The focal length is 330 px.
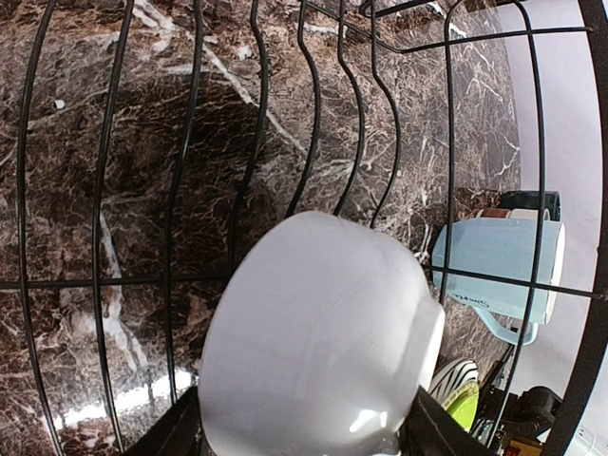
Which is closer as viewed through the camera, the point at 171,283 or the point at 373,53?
the point at 171,283

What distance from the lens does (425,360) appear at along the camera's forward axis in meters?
0.085

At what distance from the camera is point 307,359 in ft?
0.249

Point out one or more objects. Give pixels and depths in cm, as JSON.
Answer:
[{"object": "white bowl", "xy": [314, 342], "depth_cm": 7.7}, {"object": "mug", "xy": [494, 266], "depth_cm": 21.4}]

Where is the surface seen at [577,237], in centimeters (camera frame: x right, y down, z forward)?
(55.1, 1.5, 47.4)

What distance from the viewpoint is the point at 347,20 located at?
18.4cm

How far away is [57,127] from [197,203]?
6.8 cm

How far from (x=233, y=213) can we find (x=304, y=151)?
0.175 ft

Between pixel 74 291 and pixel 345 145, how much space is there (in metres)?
0.162

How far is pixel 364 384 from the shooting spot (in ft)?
0.253

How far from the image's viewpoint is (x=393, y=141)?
0.730 feet

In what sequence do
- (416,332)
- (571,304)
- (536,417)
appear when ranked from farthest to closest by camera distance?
(571,304) → (536,417) → (416,332)

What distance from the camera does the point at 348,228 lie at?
0.102m

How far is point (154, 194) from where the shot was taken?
0.125 meters

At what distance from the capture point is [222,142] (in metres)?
0.142

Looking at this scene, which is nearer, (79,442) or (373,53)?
(79,442)

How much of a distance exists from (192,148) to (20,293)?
9.4 centimetres

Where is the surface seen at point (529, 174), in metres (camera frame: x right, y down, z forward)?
(0.463, -0.109, 0.526)
